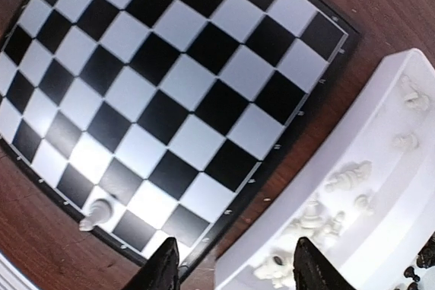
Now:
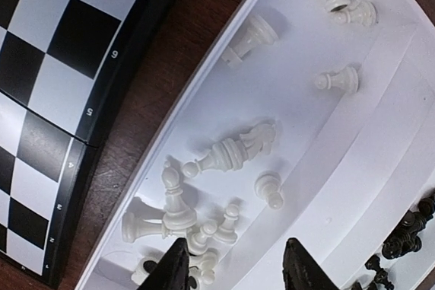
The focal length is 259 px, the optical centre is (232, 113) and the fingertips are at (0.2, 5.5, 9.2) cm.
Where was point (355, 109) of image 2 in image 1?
[414, 159]
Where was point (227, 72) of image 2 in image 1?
[350, 134]
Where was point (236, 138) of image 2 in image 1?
[351, 171]
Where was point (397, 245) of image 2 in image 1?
[428, 255]
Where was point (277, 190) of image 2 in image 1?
[365, 207]
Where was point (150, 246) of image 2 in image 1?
[277, 245]
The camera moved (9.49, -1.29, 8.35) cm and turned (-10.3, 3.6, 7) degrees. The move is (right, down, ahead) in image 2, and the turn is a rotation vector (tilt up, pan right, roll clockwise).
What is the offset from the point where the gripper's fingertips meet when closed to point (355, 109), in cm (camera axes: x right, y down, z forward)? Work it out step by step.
Match in image 1: (414, 159)
Lens distortion: too large to triangulate
Depth ≈ 13.3 cm
Right of the camera ≈ 6.8 cm
Down from the camera ≈ -0.2 cm
Offset = (right, down, depth) − fingertips = (6.8, -0.2, 13.3) − (0.2, 5.5, 9.2) = (6.6, -5.7, 4.1) cm
Is that point where the fingertips would close? no
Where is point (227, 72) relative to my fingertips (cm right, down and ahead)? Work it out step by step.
Match in image 1: (350, 134)
Lens distortion: too large to triangulate
Depth ≈ 13.5 cm
Right of the camera = (x − centre x) × depth / focal length = (227 − 232) × 13.5 / 259 = -0.3 cm
Down from the camera = (y − centre y) × depth / focal length = (72 − 113) × 13.5 / 259 = -2.1 cm
Offset = (right, down, depth) − fingertips = (-0.3, -2.1, 13.5) − (0.2, 5.5, 9.2) = (-0.5, -7.6, 4.3) cm
Is that point where the fingertips would close? no
